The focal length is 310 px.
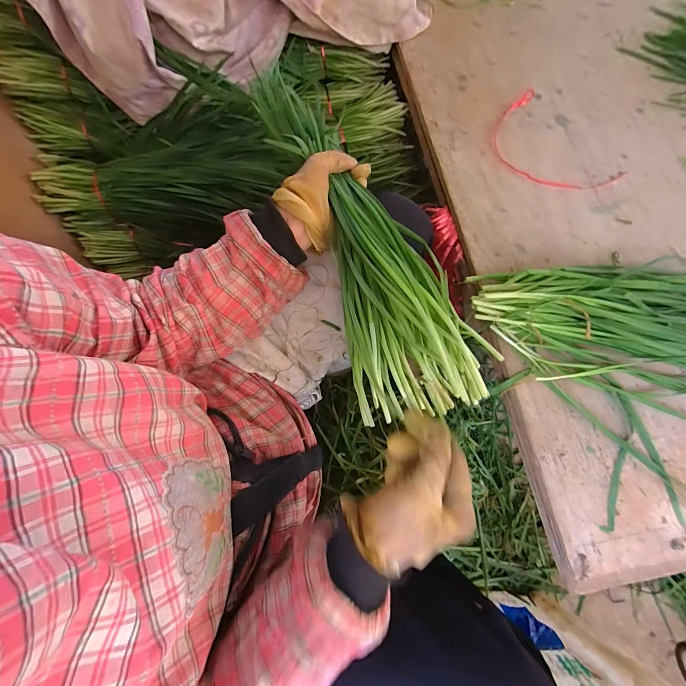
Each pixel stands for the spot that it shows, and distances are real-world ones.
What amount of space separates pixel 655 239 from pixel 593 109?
0.750 ft

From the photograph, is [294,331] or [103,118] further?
[103,118]

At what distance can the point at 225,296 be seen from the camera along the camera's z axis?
30.9 cm

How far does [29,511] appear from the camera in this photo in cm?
15.6

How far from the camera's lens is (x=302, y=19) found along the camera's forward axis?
46.3 centimetres

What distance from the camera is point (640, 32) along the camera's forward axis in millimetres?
510

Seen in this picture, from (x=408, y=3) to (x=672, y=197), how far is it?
1.572 feet

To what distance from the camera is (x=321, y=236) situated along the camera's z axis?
1.028ft

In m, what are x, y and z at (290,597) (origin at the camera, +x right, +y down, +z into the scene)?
(-0.041, 0.199, 0.244)

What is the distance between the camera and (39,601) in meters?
0.118

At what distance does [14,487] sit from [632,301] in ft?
1.735

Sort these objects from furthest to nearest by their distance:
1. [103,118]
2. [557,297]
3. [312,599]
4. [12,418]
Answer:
1. [103,118]
2. [557,297]
3. [312,599]
4. [12,418]

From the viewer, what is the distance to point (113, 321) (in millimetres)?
249

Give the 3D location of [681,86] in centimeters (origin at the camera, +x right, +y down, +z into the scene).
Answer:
(51.8, -39.3, 47.7)

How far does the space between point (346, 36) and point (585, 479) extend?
27.13 inches

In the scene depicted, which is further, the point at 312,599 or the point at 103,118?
the point at 103,118

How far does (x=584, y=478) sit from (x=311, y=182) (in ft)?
1.399

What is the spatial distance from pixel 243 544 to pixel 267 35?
2.244 ft

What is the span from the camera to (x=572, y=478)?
339 mm

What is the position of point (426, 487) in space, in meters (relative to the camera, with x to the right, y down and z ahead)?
(0.058, 0.100, 0.216)

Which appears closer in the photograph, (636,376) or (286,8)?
(636,376)

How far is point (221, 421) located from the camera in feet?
1.080

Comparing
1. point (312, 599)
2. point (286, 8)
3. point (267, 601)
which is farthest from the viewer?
point (286, 8)
